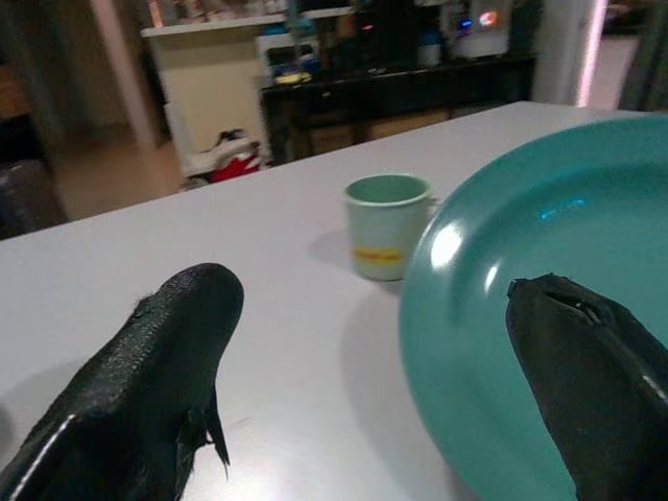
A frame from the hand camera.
**Question:** How far from the camera would you say the surface at 548,286 is, in cm? Leave out the unit.
**Answer:** 8.6

**Question:** Find which of the surface at 600,346 and the surface at 28,379 lies farther from the camera.
**Answer:** surface at 28,379

**Question:** Can you tell if the surface at 620,193 is more than 50 centimetres away from the camera?
**Answer:** no

**Question:** What's the distance from my viewpoint to the surface at 520,169, in cm? Leave out the unit.
**Answer:** 23.9

**Question:** How far apart, point to point, are the surface at 600,346 and the surface at 545,206, in cm? Leave out the unit.
**Answer:** 18.9

**Question:** the depth at the surface at 545,206, in cm? Leave out the unit.
**Answer:** 23.8

**Question:** I need to know if the surface at 636,173 is closer than 50 centimetres to the camera.
**Answer:** yes

